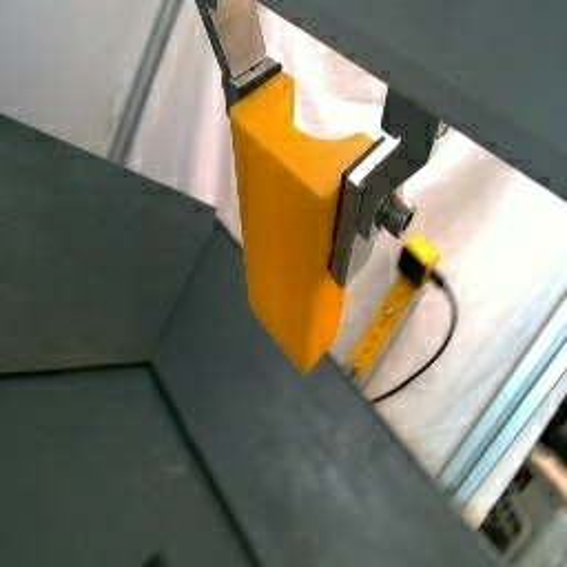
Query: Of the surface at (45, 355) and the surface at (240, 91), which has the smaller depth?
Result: Pretty sure it's the surface at (240, 91).
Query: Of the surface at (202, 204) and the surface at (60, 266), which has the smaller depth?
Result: Pretty sure it's the surface at (60, 266).
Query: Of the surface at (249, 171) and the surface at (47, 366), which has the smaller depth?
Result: Pretty sure it's the surface at (249, 171).
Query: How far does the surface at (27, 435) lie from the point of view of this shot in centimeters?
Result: 33.3 cm or so.
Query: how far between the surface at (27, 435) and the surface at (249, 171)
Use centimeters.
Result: It comes to 33.8 cm.
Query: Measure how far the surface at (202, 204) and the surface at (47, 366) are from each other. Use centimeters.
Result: Close to 30.8 cm.
